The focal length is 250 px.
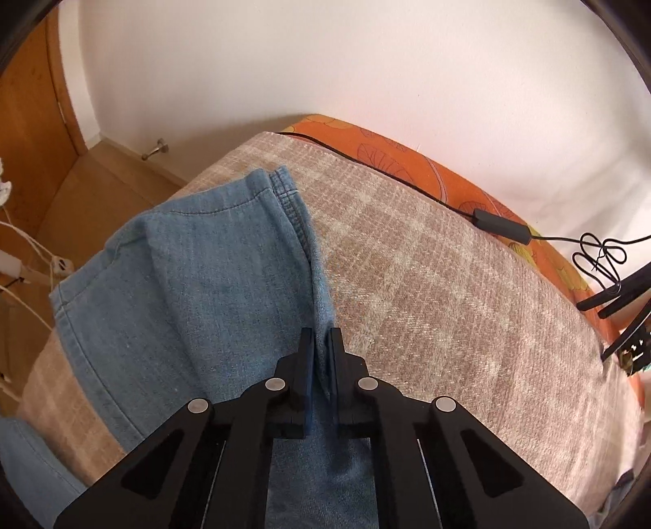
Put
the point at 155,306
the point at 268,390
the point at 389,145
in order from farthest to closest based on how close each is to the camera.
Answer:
the point at 389,145 → the point at 155,306 → the point at 268,390

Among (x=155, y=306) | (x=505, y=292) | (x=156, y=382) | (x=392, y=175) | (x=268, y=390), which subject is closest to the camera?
(x=268, y=390)

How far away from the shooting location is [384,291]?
0.149 m

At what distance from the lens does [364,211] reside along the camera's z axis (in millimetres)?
182

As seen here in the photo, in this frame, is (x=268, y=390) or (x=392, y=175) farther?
(x=392, y=175)

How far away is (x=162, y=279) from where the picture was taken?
12.4 cm

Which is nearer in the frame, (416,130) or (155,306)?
(155,306)

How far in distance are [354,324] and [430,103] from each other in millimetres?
269

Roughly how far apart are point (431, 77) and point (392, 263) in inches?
9.22

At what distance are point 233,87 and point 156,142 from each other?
0.421 metres

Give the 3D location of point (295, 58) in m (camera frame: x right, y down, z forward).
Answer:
(-0.036, -0.301, 0.261)

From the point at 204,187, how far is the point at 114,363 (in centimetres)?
14.4

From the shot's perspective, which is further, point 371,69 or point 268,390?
point 371,69

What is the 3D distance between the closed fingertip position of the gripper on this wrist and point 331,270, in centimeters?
4.1

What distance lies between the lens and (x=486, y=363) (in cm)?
12.9

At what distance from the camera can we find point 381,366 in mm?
124

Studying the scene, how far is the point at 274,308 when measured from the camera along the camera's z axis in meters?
0.130

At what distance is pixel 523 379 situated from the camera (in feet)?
0.409

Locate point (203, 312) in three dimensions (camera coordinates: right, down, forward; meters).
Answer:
(-0.062, 0.022, 0.121)

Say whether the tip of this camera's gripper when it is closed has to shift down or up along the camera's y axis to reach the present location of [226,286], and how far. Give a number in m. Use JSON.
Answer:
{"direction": "up", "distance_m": 0.026}

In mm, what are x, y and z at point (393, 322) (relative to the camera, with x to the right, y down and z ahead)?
(42, 30, 139)

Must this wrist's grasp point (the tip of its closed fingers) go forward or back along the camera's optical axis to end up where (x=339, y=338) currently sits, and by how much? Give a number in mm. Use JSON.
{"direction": "back", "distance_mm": 25}

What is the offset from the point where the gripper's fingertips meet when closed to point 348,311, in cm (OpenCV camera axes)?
(1.5, -1.2, 0.8)

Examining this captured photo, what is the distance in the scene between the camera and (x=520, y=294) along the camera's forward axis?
163 mm

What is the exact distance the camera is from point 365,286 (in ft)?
0.488

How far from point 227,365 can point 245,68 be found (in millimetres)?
436

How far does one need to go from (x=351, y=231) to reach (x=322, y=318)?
72mm
